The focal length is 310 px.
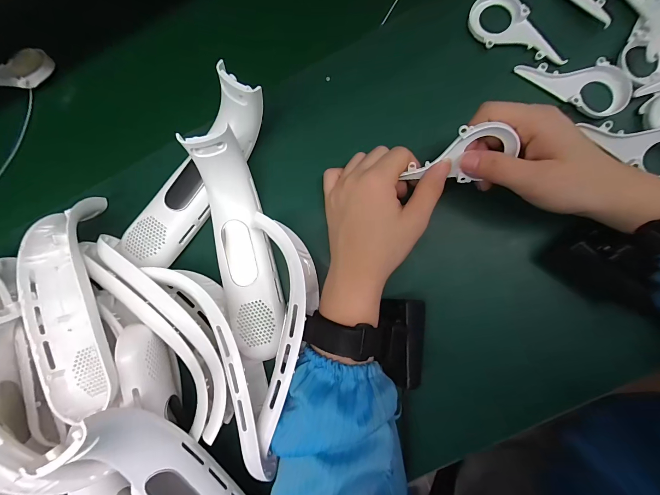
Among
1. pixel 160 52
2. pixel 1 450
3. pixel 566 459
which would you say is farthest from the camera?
pixel 160 52

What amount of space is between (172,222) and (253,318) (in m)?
0.117

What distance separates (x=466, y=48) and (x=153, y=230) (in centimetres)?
33.4

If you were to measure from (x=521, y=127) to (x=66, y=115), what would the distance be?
0.474 meters

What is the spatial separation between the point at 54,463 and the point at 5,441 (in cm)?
6.4

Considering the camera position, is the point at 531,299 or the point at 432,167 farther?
the point at 531,299

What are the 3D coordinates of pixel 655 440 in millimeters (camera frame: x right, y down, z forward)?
(233, 138, 219)

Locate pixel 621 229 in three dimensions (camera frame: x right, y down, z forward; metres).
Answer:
(0.212, -0.013, 0.222)

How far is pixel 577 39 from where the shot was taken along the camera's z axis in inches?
10.71

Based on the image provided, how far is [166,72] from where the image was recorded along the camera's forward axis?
1.223 ft

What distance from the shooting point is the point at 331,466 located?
0.693ft

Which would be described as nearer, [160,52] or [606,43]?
[606,43]

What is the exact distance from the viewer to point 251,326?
0.881ft

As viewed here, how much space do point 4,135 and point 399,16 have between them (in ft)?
1.537

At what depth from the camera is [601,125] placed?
0.261 m

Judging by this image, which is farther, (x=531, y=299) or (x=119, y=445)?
(x=531, y=299)

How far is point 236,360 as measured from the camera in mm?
244

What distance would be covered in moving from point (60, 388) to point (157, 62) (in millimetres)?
356

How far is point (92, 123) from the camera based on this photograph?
378 mm

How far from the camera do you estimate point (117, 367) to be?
0.239m

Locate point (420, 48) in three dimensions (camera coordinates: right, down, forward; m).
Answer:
(0.086, -0.190, 0.291)

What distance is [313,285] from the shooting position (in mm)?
285

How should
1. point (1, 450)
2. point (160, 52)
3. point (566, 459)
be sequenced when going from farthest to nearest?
point (160, 52) → point (566, 459) → point (1, 450)
